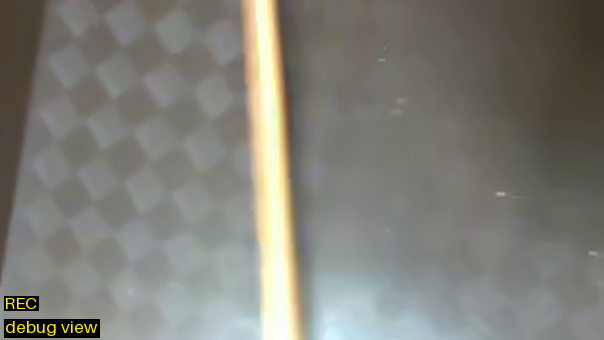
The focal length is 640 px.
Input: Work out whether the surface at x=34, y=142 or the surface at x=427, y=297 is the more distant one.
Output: the surface at x=34, y=142
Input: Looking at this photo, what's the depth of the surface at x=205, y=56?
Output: approx. 21.6 cm
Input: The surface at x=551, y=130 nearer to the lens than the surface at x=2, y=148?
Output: yes
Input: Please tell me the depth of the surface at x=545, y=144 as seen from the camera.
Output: approx. 18.6 cm
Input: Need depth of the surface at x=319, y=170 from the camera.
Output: approx. 20.5 cm
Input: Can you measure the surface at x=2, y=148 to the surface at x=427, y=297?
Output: approx. 15.4 cm
